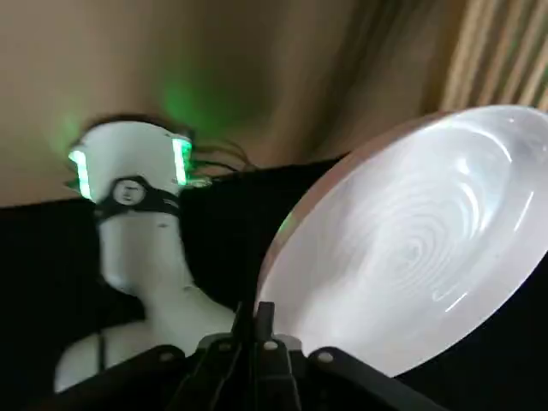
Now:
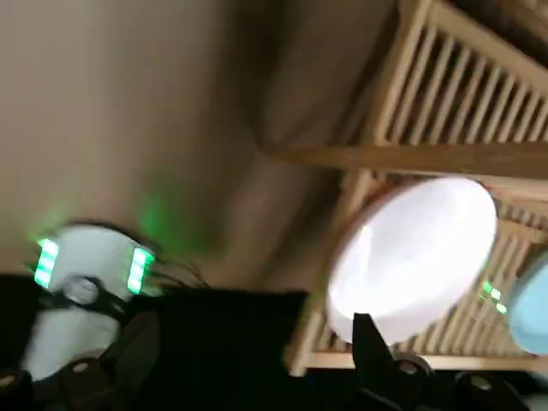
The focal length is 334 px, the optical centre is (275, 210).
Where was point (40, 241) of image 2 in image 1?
[71, 156]
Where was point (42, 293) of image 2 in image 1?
[93, 206]
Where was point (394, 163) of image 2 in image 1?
out of view
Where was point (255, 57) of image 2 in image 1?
out of view
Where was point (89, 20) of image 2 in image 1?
out of view
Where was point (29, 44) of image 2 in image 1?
out of view
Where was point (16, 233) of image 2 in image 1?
[41, 154]
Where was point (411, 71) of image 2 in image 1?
out of view
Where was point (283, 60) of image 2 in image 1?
out of view
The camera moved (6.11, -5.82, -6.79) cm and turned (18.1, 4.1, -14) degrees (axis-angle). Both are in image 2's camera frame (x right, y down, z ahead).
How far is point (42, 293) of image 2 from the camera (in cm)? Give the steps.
Match in image 1: (93, 206)
Lens distortion: small
Without the rotation = (93, 206) rotated by (-18.1, -4.1, 14) degrees = (49, 264)
Parallax in y = 264 - 293 = -29 px
Pixels from centre = 264 - 210 = 54 px
Depth = (focal length * move down - pixels from centre * move ahead) / parallax = (334 * (-5.82) - 54 * (-6.79)) / (-29) = (-1943.88 - (-366.66)) / (-29) = -1577.22 / (-29) = 54.4 cm
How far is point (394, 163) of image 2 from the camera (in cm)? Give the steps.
Match in image 1: out of view, so can't triangulate
Depth ≈ 23.0 cm
